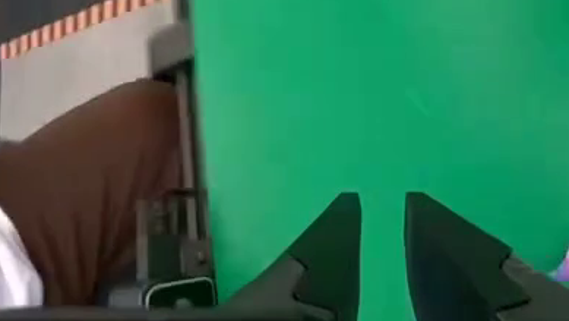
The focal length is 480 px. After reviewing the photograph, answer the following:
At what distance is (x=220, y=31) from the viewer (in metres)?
0.275

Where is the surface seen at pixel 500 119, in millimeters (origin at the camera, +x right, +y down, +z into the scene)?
(92, -17, 192)

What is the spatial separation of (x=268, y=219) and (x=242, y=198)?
20 mm

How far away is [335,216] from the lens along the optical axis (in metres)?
0.089

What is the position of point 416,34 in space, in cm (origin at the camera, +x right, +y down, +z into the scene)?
(6.2, -5.9, 21.5)

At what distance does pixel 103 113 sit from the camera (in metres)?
0.597

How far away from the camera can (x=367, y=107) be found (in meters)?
0.224

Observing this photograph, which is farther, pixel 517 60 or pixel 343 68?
pixel 343 68

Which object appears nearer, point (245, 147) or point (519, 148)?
point (519, 148)

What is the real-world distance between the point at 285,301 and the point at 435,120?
16.5 centimetres

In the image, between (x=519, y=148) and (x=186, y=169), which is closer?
(x=519, y=148)

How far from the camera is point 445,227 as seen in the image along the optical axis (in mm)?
82

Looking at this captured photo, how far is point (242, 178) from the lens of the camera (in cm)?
25.9

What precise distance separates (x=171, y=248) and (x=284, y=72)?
108mm

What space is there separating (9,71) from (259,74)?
2.044m

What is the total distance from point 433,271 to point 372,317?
146 mm

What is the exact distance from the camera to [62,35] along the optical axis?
1.820m

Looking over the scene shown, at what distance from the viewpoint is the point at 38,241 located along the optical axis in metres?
0.553

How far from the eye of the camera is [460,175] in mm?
200

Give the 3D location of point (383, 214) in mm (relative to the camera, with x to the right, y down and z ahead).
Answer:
(46, 25, 217)

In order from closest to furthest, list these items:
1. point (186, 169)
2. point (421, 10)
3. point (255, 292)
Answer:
point (255, 292)
point (421, 10)
point (186, 169)

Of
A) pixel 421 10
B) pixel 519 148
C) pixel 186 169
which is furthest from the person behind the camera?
pixel 186 169

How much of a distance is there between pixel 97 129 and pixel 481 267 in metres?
0.580
